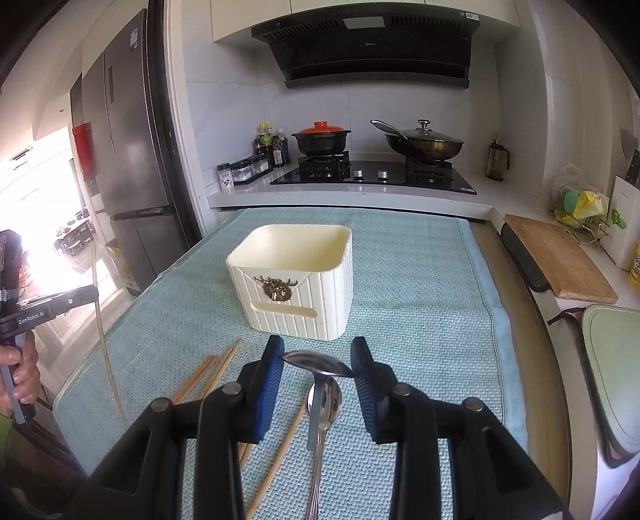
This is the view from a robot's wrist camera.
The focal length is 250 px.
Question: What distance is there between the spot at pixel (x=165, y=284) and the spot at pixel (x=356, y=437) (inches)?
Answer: 20.7 in.

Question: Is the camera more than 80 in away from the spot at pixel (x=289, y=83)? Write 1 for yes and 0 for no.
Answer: 0

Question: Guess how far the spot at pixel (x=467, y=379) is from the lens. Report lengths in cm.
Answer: 26.6 cm.

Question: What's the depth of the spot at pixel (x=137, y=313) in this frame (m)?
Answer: 0.441 m.

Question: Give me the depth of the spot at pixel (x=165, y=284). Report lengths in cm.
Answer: 51.7 cm.

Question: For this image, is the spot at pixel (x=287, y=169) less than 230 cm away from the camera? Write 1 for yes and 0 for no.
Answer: 1

